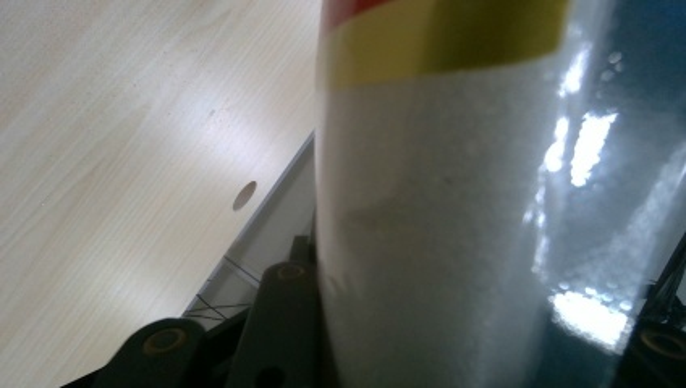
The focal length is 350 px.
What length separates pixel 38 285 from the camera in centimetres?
24.8

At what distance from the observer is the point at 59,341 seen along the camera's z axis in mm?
309

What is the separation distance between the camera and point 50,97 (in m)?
0.18

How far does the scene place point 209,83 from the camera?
0.28 metres

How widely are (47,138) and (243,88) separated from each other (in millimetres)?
168

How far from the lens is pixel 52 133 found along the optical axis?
18.9 cm

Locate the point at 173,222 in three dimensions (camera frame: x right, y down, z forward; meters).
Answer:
(-0.173, 0.029, 0.360)

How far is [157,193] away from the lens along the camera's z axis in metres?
0.31

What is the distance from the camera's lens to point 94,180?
0.23 metres

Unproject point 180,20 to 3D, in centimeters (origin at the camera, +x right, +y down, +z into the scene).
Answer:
(-10.3, -11.1, 22.3)

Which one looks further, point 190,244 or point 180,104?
point 190,244

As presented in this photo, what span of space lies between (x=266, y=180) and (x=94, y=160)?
0.952ft

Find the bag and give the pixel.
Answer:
(453,227)

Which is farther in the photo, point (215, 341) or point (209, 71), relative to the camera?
point (209, 71)

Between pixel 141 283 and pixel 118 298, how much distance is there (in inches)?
1.04

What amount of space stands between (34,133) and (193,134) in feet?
0.43

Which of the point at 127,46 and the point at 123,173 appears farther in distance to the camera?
the point at 123,173

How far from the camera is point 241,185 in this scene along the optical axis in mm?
447
